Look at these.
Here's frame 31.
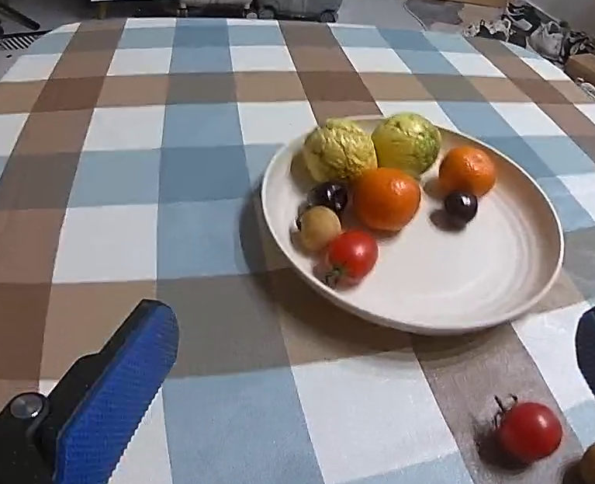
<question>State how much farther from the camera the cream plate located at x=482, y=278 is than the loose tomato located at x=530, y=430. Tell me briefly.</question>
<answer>98mm farther.</answer>
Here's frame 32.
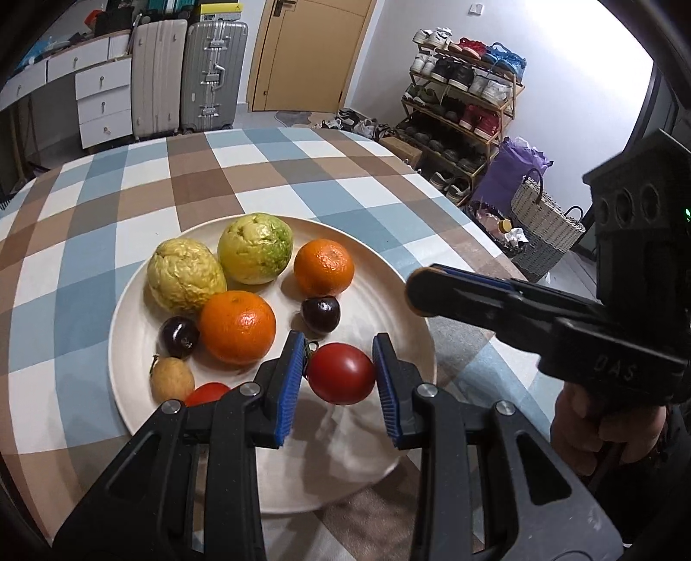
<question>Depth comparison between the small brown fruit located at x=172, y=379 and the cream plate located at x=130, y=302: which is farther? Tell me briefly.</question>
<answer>The cream plate, by depth.</answer>
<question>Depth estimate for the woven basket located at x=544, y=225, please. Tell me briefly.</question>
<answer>Depth: 782mm.</answer>
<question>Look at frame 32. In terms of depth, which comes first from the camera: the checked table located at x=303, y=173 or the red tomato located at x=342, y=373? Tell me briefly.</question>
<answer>The red tomato, by the look of it.</answer>
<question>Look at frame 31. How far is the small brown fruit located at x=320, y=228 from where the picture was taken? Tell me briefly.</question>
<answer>Maybe 277mm.</answer>
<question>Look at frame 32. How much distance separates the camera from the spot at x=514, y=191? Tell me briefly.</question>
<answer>About 1058mm from the camera.</answer>
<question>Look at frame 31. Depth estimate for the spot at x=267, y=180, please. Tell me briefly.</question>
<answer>Approximately 297mm.</answer>
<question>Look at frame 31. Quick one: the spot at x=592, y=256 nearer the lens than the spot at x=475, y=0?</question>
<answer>Yes</answer>
